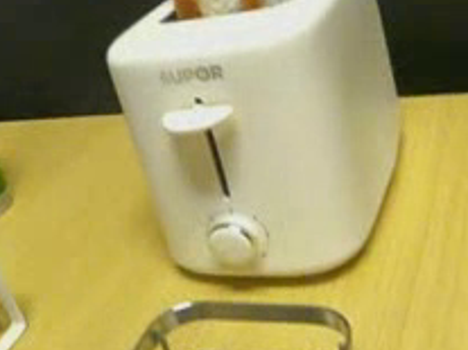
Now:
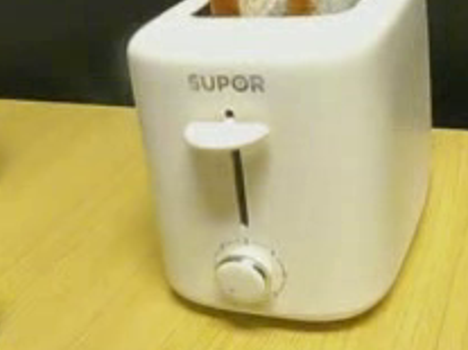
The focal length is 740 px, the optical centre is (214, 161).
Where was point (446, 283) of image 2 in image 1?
[421, 231]
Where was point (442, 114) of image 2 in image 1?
[407, 83]
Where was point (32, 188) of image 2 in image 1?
[46, 195]
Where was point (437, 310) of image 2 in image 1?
[412, 254]
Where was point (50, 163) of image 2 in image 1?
[60, 172]
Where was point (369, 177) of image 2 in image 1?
[331, 141]
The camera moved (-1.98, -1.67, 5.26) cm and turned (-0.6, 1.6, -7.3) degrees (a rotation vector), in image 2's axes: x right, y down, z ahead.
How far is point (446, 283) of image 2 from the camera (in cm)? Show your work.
Match in image 1: (421, 231)
Lens distortion: too large to triangulate
Depth by eye ≈ 37.8 cm
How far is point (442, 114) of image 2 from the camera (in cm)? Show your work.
Match in image 1: (407, 83)
Lens distortion: too large to triangulate
Depth by eye ≈ 65.0 cm
